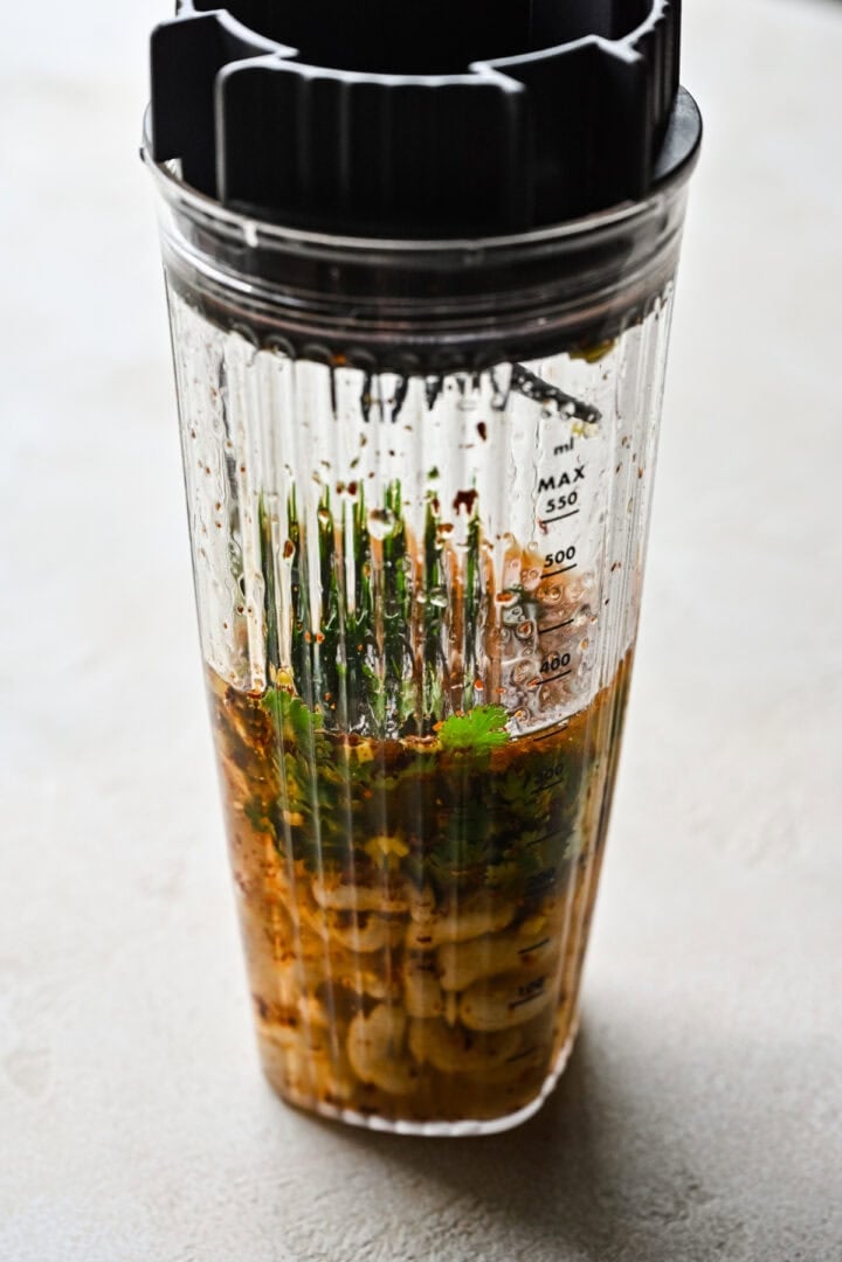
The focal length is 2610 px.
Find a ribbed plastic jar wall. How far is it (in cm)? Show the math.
Pixel: (416, 635)
Opposite edges: (416, 249), (416, 1127)
Span in pixels = 1127 - 249 = 878 px
Real span ≈ 16.0 cm
Depth = focal length · real span / span in pixels = 2610 · 16.0 / 878 = 47.6 cm
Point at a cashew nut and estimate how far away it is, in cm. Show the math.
Pixel: (495, 957)
Opposite edges: (440, 968), (557, 944)
Span in pixels = √((557 - 440)² + (968 - 944)²) = 119 px
Real span ≈ 2.3 cm
Depth = focal length · real span / span in pixels = 2610 · 2.3 / 119 = 50.4 cm
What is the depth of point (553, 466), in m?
0.458
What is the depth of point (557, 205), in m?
0.427
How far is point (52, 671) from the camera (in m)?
0.648
